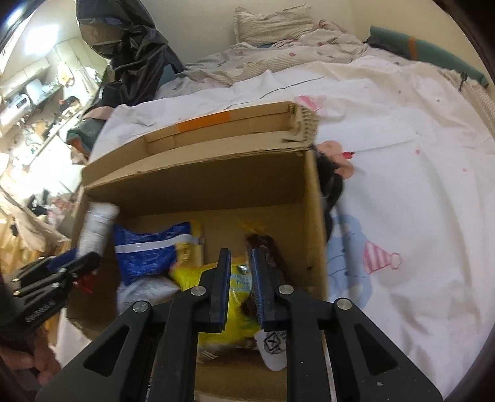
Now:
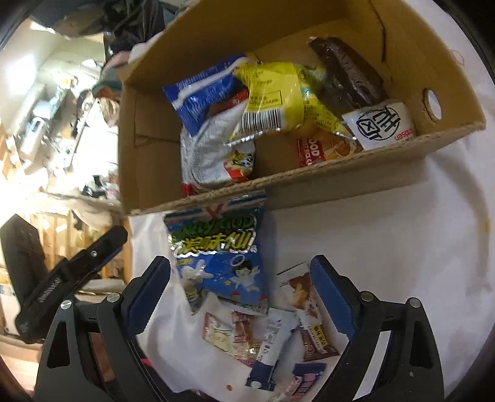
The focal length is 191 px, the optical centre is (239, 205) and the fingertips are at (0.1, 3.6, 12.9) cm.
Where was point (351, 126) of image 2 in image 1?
[258, 344]
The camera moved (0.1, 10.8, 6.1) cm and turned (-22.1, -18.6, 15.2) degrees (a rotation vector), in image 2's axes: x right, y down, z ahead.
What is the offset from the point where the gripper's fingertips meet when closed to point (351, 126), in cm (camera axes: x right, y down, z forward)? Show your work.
In image 1: (258, 344)
Lens distortion: too large to triangulate
Depth by eye ≈ 10.9 cm
Right of the camera ≈ 7.9 cm
Down from the camera ≈ -5.5 cm
Offset = (right, down, depth) - fingertips = (7.9, -5.5, 10.9) - (0.1, 3.6, 12.9) = (7.8, -9.1, -2.0) cm
Between the fingers? no
